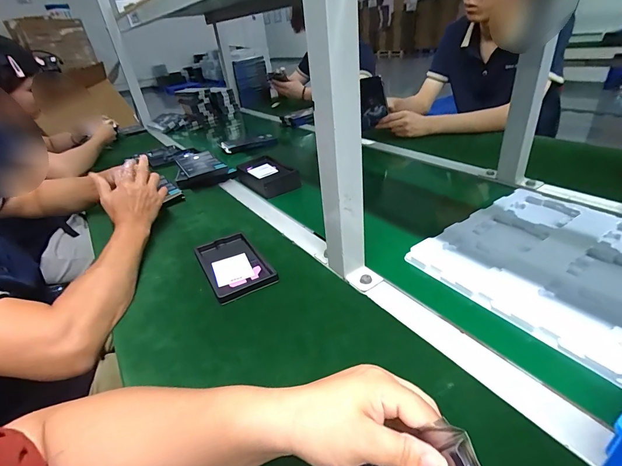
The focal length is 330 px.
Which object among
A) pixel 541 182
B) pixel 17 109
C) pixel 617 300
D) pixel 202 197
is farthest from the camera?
pixel 17 109

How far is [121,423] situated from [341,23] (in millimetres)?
402

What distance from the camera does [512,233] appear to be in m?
0.53

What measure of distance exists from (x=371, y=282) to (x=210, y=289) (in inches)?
9.42

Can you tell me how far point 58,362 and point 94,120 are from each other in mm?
1200

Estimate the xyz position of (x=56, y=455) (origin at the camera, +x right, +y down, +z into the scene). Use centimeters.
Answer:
(-19.0, 16.7, 24.6)

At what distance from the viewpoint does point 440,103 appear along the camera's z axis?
1.28m

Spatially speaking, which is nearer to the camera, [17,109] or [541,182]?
[541,182]

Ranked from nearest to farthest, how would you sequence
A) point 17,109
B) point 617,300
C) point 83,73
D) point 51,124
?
1. point 617,300
2. point 17,109
3. point 51,124
4. point 83,73

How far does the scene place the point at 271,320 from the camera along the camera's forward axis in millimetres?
429

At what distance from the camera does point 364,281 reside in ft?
1.53

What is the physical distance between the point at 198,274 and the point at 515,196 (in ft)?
1.93

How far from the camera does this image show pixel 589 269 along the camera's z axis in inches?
17.35

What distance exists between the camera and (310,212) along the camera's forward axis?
77.1 centimetres

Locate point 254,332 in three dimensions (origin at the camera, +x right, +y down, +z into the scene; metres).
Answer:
(-0.071, 0.126, 0.415)

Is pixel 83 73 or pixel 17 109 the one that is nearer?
pixel 17 109

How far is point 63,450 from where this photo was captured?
24.8 cm

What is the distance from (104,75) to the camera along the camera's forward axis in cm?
219.1

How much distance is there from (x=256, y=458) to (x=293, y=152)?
3.179 ft

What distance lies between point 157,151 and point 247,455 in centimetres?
115.8

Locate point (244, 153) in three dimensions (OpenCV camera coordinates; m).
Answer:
(-0.224, -0.269, 1.110)

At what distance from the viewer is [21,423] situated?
0.27 meters

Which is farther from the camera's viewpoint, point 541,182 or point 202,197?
point 202,197
